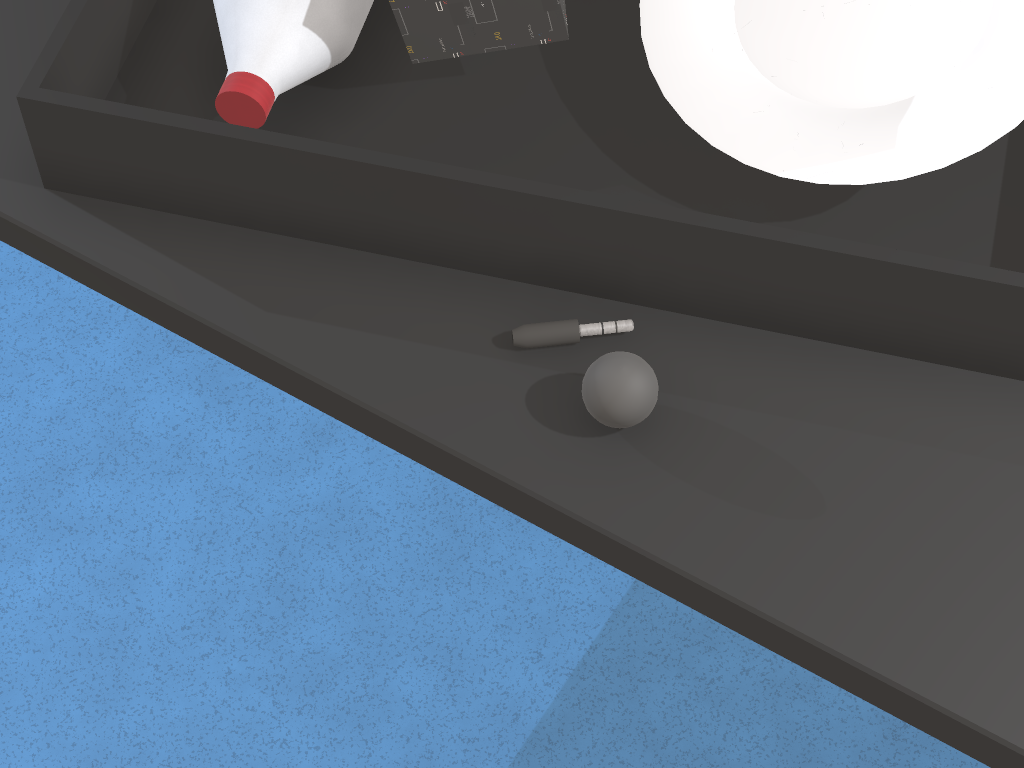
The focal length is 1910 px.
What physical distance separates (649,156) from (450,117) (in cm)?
12.1

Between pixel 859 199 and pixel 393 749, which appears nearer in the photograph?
pixel 859 199

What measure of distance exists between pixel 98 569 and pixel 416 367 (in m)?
0.759

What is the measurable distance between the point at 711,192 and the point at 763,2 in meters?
0.113

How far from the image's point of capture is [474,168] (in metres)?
1.105

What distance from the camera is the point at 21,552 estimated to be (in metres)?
1.705

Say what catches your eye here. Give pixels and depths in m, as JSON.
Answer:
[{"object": "plug", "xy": [563, 332], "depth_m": 1.024}]

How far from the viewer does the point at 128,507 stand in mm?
1732

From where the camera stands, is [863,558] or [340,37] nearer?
[863,558]

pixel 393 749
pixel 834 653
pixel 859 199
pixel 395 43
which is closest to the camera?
pixel 834 653

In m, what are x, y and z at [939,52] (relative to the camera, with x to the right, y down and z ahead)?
(0.236, -0.183, 1.055)

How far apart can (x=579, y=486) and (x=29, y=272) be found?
1.060 metres

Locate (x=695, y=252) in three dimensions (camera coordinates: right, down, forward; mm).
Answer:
(96, -69, 1002)

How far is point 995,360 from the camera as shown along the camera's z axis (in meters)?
1.010

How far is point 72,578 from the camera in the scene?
1689mm

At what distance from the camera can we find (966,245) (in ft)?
3.508

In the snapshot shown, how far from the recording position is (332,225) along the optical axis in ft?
3.483

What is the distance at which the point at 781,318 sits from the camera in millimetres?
1027
